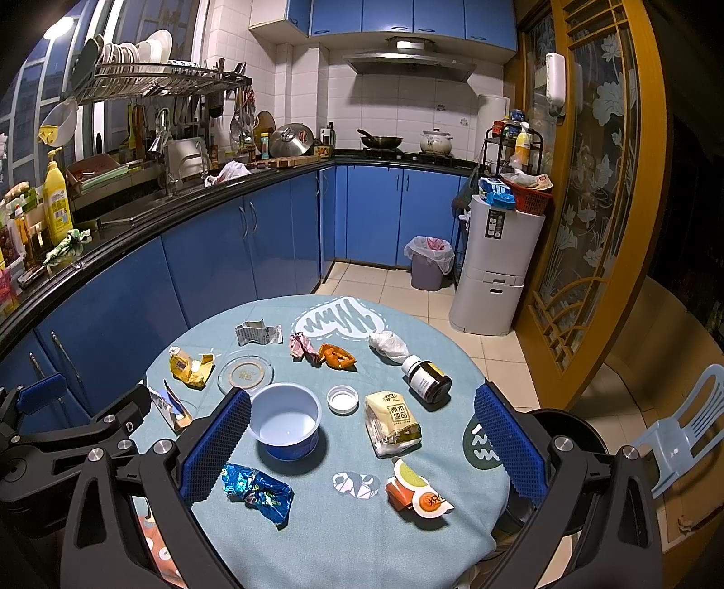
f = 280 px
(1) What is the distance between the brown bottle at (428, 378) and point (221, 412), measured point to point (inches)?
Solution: 11.6in
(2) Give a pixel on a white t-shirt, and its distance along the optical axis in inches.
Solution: The camera can't see the white t-shirt from here.
